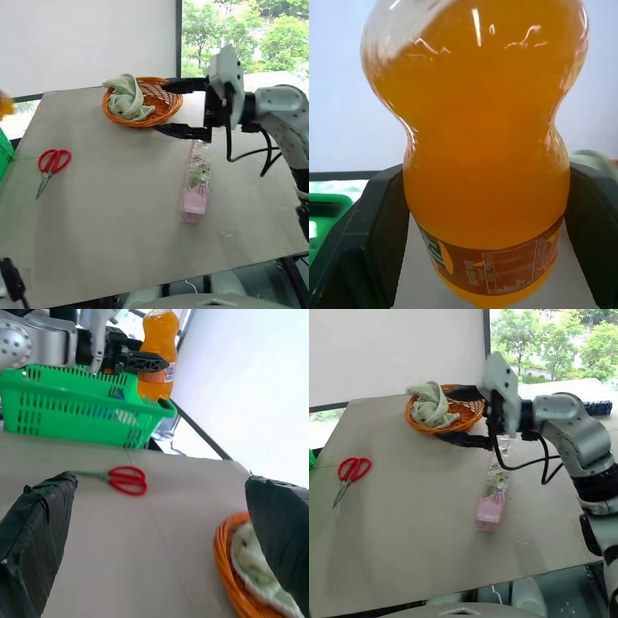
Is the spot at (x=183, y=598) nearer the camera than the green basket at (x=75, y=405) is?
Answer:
Yes.
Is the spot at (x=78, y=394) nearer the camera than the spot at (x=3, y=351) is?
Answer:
No.
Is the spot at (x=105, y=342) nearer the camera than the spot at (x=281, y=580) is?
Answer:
No.
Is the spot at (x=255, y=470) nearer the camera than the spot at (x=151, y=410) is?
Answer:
No.
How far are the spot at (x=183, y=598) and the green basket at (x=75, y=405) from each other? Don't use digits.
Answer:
Thirty-eight centimetres.
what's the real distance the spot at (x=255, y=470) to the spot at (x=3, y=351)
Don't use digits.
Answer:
Seventy-six centimetres.
